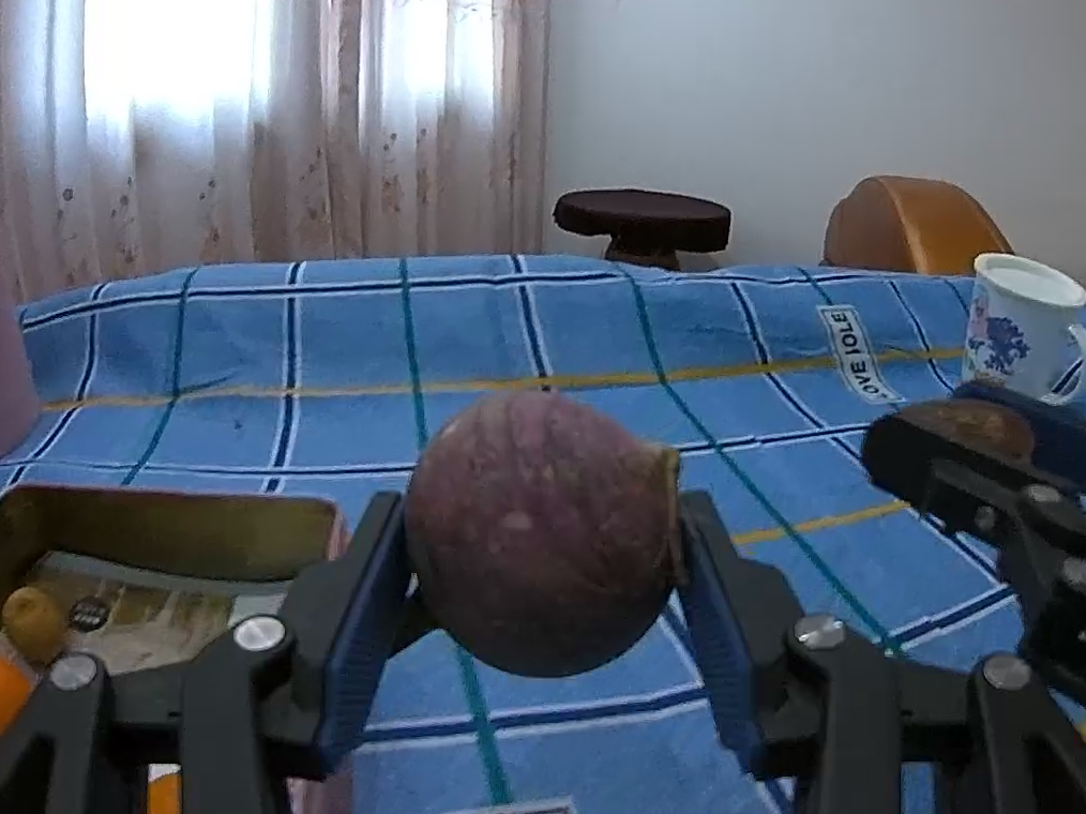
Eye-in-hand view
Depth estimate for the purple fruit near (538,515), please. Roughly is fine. Approximately 4 in.
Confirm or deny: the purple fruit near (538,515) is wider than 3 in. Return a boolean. false
